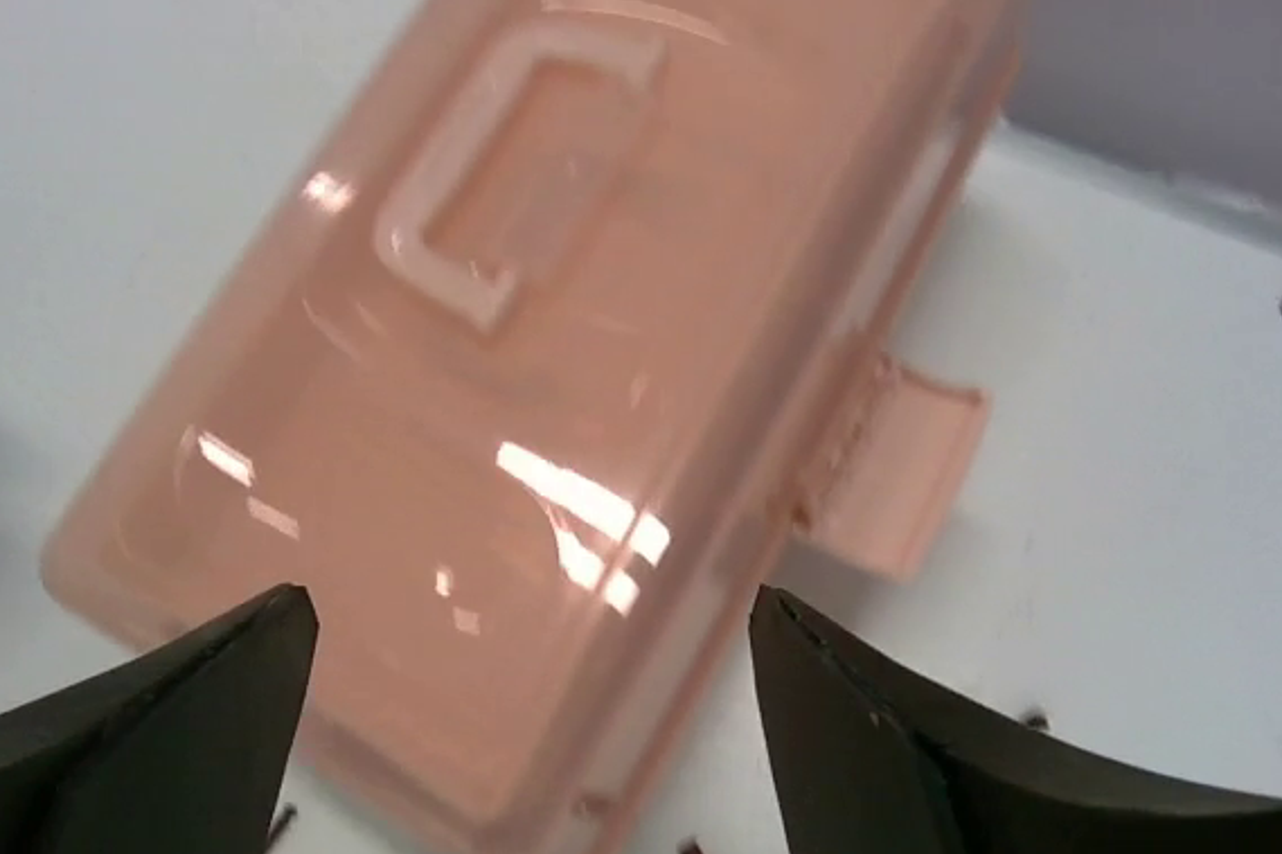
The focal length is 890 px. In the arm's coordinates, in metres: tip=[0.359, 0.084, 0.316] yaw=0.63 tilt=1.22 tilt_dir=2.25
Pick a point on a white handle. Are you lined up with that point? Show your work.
White handle: at (444, 163)
Where the gripper would land if it went straight down: (606, 694)
Gap right in the picture ≈ -0.053 m
Gap up in the picture ≈ 0.181 m
Picture right, in the arm's axes = (cos(yaw), sin(yaw)) = (cos(0.63), sin(0.63)) = (0.808, 0.589)
Picture up, in the arm's axes = (-sin(yaw), cos(yaw)) = (-0.589, 0.808)
Move = gap right * picture right + gap up * picture up = -0.053 * (0.808, 0.589) + 0.181 * (-0.589, 0.808) = (-0.149, 0.115) m
New position = tip + move = (0.359, 0.084) + (-0.149, 0.115) = (0.210, 0.199) m
Length of the move = sqrt((-0.149)^2 + 0.115^2) = 0.188 m
Lined up (within 0.02 m)? 0.188 >= 0.02, so no
